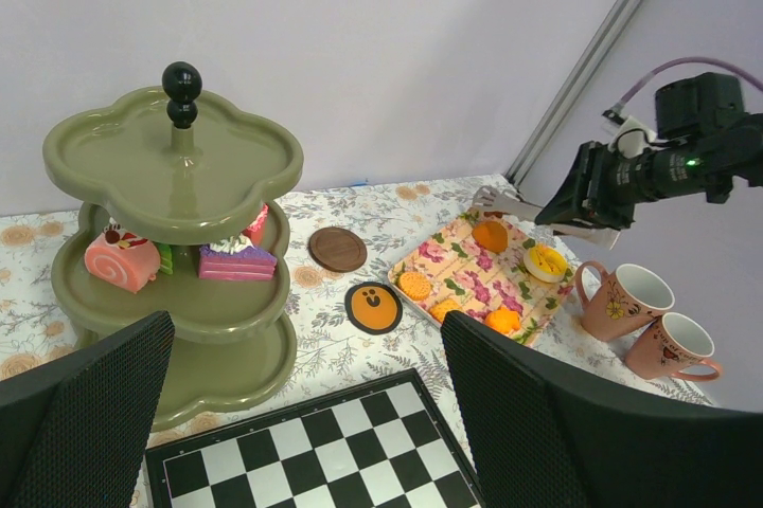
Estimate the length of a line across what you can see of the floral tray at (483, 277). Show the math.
Real size: about 21.7 cm
Opposite edges: (426, 240), (545, 325)
Size in pixels = sqrt((545 - 426)^2 + (325 - 240)^2) = 146 px
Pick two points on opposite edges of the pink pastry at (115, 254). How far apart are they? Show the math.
Real size: about 5.8 cm
Opposite edges: (93, 243), (155, 275)
Size in pixels = sqrt((155 - 93)^2 + (275 - 243)^2) = 70 px
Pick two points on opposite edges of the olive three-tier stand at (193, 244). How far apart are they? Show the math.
Real size: about 21.8 cm
Opposite edges: (57, 253), (288, 238)
Size in pixels = sqrt((288 - 57)^2 + (253 - 238)^2) = 231 px
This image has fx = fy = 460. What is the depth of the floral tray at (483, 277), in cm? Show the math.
Depth = focal length * real size / size in pixels = 460 * 21.7 / 146 = 68.4 cm
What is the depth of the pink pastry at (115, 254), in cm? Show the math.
Depth = focal length * real size / size in pixels = 460 * 5.8 / 70 = 38.1 cm
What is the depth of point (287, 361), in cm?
53.2
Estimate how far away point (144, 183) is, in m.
0.34
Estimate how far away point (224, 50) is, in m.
0.55
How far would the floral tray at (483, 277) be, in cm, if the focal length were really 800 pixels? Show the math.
Depth = focal length * real size / size in pixels = 800 * 21.7 / 146 = 118.9 cm
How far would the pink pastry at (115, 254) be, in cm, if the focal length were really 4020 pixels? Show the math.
Depth = focal length * real size / size in pixels = 4020 * 5.8 / 70 = 333.1 cm
